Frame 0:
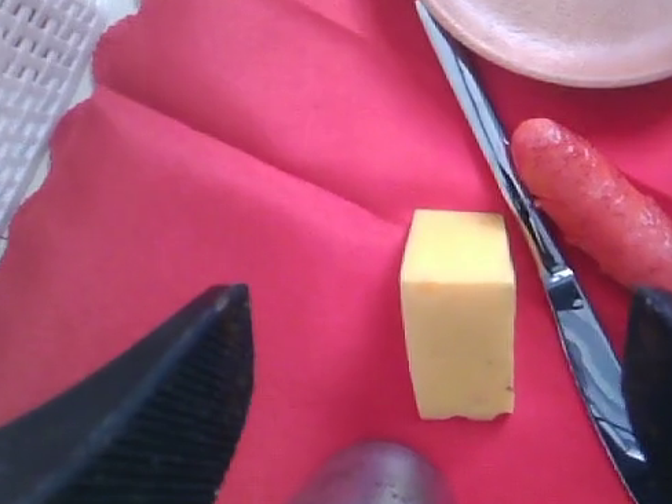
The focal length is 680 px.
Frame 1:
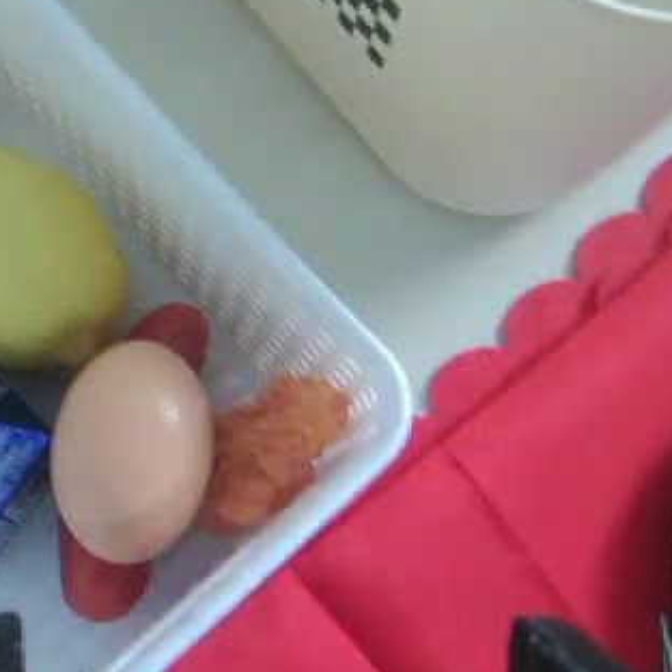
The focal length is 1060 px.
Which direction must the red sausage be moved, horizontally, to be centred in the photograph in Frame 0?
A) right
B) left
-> B) left
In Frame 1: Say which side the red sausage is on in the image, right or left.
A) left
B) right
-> A) left
